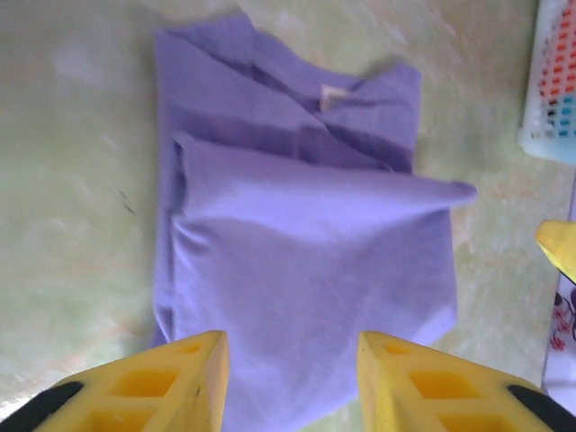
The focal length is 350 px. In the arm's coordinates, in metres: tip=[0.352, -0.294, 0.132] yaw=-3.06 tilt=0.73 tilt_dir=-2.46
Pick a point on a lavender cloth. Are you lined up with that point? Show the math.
Lavender cloth: pixel (302, 238)
Where the gripper would land if lowered vertically: (186, 263)
Gap right in the picture ≈ 0.069 m
Gap up in the picture ≈ 0.004 m
Picture right, in the arm's axes = (cos(yaw), sin(yaw)) = (cos(-3.06), sin(-3.06)) = (-0.997, -0.082)
Picture up, in the arm's axes = (-sin(yaw), cos(yaw)) = (0.082, -0.997)
Move = gap right × picture right + gap up × picture up = 0.069 × (-0.997, -0.082) + 0.004 × (0.082, -0.997) = (-0.068, -0.010) m
Goal = tip + move = (0.352, -0.294) + (-0.068, -0.010) = (0.284, -0.304) m
Distance to move = √((-0.068)² + (-0.010)²) = 0.069 m
Lined up (within 0.02 m)? 0.069 ≥ 0.02, so no
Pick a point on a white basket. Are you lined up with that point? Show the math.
White basket: pixel (546, 135)
Where the gripper would land if lowered vertically: (186, 263)
Gap right in the picture ≈ 0.377 m
Gap up in the picture ≈ 0.082 m
Picture right, in the arm's axes = (cos(yaw), sin(yaw)) = (cos(-3.06), sin(-3.06)) = (-0.997, -0.082)
Picture up, in the arm's axes = (-sin(yaw), cos(yaw)) = (0.082, -0.997)
Move = gap right × picture right + gap up × picture up = 0.377 × (-0.997, -0.082) + 0.082 × (0.082, -0.997) = (-0.369, -0.113) m
Goal = tip + move = (0.352, -0.294) + (-0.369, -0.113) = (-0.017, -0.407) m
Distance to move = √((-0.369)² + (-0.113)²) = 0.386 m
Lined up (within 0.02 m)? 0.386 ≥ 0.02, so no
